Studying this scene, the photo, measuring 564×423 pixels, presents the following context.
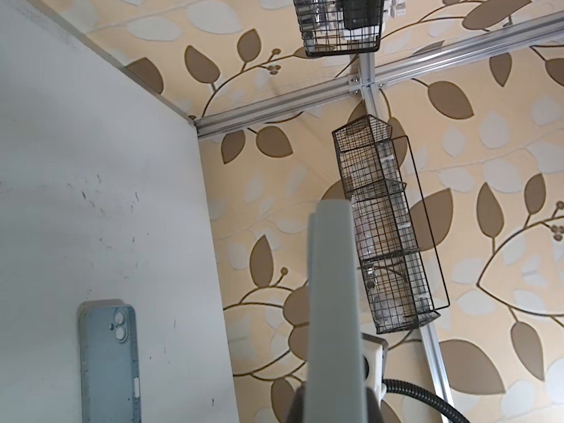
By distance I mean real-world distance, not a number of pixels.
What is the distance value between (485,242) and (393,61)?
42.5cm

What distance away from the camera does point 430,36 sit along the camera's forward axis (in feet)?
2.233

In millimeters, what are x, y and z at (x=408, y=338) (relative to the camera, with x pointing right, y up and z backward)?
(267, -247, -679)

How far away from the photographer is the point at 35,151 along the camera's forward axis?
423mm

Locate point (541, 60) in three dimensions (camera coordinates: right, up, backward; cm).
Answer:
(58.5, 32.0, -68.6)

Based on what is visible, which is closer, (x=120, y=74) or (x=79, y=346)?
(x=79, y=346)

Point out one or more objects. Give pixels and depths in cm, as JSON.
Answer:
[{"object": "pale blue handset", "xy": [108, 378], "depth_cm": 43.2}]

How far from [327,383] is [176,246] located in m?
0.596

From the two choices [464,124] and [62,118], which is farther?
[464,124]

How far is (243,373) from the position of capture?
768mm

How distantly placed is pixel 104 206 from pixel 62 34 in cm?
22.0

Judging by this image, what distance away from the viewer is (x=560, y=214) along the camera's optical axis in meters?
0.628

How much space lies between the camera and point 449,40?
27.67 inches

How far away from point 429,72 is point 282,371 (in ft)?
2.339

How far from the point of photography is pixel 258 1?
0.549 meters

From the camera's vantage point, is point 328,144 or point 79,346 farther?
point 328,144

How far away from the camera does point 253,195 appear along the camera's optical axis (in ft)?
2.728

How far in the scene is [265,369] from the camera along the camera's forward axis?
758 millimetres
